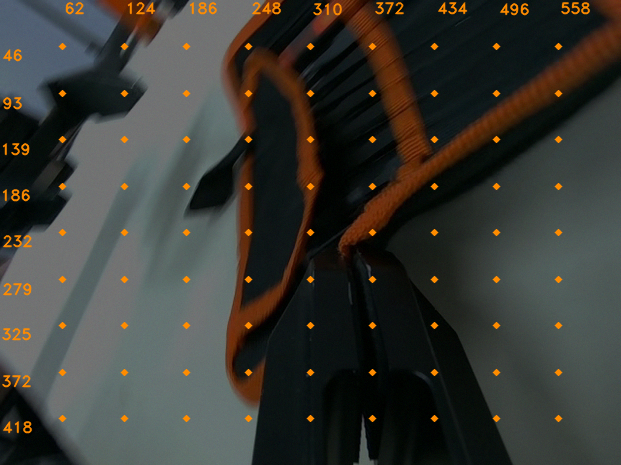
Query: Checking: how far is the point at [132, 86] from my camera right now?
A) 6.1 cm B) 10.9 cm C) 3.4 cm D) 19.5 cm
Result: D
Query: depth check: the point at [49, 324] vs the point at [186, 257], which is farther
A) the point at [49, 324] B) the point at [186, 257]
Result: A
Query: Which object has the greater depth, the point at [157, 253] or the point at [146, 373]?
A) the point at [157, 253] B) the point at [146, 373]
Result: A
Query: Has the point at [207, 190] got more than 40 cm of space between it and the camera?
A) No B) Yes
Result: A
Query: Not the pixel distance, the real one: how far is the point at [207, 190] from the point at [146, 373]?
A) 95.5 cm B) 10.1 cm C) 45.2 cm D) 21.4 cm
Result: B
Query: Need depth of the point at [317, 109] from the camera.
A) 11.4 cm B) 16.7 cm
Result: B
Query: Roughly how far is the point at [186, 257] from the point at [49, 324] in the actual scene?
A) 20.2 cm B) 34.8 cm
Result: A
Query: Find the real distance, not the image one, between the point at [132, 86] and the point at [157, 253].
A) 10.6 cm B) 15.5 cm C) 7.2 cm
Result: A
